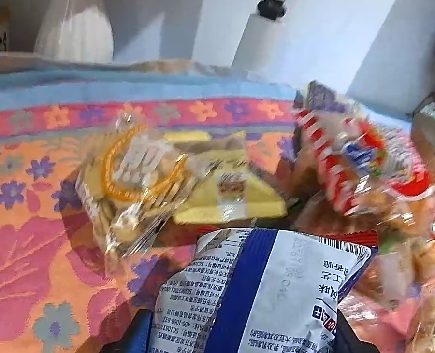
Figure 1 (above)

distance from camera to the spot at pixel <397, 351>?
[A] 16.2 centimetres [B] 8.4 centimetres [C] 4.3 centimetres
[A] 16.2 centimetres
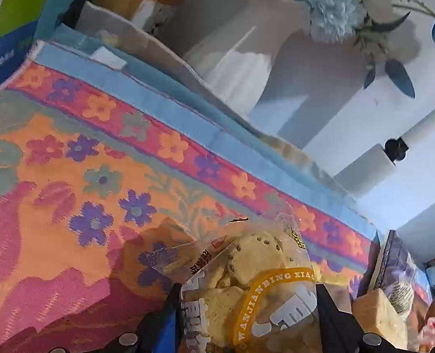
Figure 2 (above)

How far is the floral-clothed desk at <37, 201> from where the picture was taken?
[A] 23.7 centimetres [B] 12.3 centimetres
[B] 12.3 centimetres
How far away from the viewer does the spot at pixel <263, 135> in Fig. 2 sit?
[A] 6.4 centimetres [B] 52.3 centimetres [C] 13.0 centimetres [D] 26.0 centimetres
[D] 26.0 centimetres
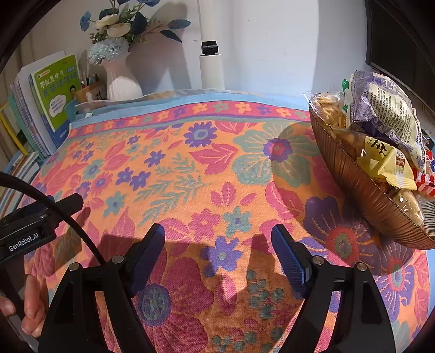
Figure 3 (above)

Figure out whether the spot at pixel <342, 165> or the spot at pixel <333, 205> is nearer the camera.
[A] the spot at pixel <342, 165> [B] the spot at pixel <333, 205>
[A] the spot at pixel <342, 165>
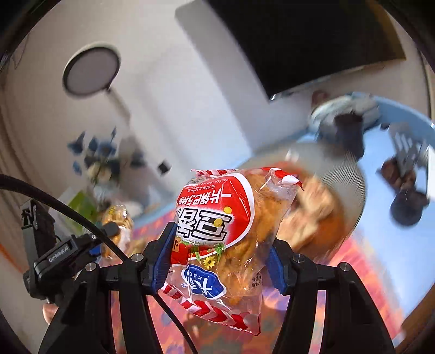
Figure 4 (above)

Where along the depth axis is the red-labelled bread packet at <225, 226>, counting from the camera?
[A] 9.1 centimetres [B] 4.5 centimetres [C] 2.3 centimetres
[A] 9.1 centimetres
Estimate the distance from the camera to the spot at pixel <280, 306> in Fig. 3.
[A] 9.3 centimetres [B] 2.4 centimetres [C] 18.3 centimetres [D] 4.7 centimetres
[A] 9.3 centimetres
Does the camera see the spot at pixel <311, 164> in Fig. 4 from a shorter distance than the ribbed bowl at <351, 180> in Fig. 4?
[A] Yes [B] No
[B] No
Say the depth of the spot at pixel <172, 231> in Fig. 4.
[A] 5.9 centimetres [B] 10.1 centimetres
[B] 10.1 centimetres
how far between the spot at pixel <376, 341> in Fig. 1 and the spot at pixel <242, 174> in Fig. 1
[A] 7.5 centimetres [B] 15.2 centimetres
[B] 15.2 centimetres
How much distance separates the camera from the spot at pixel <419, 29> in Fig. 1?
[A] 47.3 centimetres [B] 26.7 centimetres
[A] 47.3 centimetres
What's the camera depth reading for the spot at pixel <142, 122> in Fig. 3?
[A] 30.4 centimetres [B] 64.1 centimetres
[A] 30.4 centimetres
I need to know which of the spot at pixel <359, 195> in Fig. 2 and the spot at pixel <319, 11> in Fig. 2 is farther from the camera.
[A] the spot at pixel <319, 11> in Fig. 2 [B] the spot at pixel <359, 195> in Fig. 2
[B] the spot at pixel <359, 195> in Fig. 2
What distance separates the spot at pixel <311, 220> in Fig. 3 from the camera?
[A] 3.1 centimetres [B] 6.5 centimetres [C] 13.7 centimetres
[C] 13.7 centimetres
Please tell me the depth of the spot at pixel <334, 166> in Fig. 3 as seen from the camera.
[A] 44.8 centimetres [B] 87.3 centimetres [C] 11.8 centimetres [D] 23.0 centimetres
[C] 11.8 centimetres
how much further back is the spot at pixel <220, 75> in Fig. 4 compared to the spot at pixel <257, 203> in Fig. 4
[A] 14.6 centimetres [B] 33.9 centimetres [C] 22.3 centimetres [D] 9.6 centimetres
[B] 33.9 centimetres
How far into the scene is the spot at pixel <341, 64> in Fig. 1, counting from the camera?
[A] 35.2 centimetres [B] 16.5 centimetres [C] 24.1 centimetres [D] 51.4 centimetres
[D] 51.4 centimetres
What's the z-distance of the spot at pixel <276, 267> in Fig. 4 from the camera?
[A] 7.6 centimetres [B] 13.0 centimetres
[A] 7.6 centimetres
